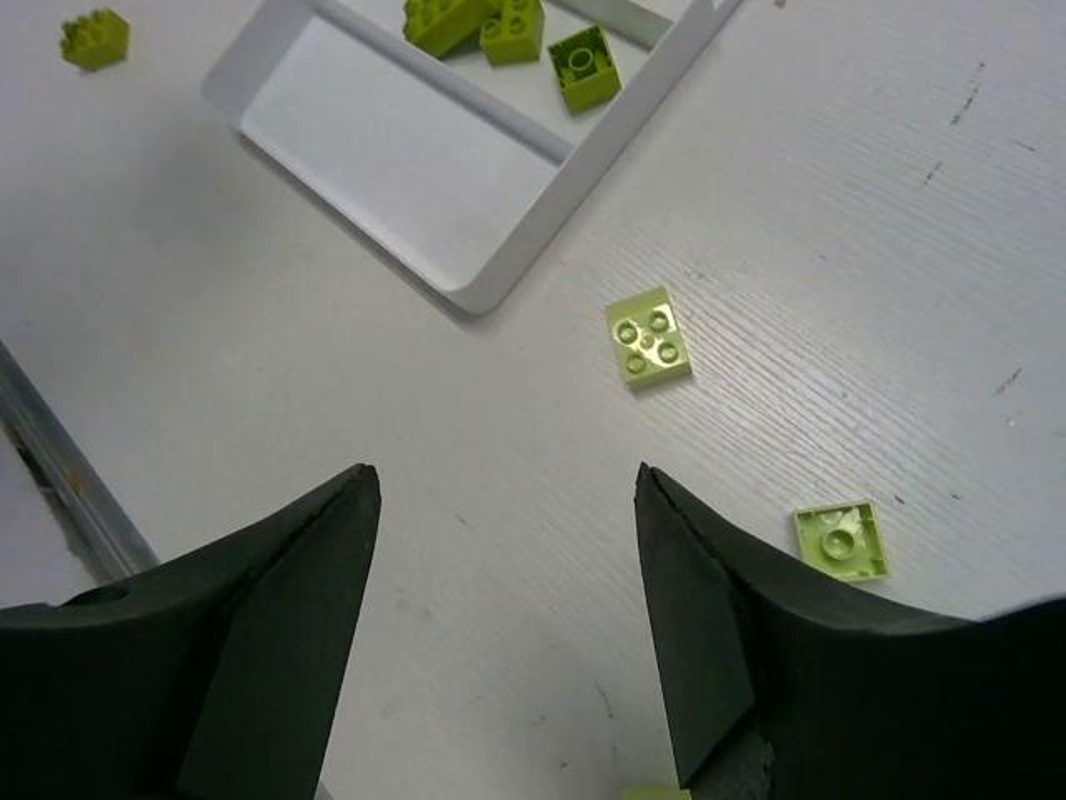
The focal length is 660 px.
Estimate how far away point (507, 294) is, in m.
0.36
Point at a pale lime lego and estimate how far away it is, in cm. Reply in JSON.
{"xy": [645, 334], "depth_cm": 31.6}
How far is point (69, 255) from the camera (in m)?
0.50
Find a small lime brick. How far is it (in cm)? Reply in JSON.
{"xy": [838, 534], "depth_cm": 27.2}
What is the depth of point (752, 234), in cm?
32.8
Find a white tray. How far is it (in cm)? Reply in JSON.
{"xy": [457, 159], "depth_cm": 39.2}
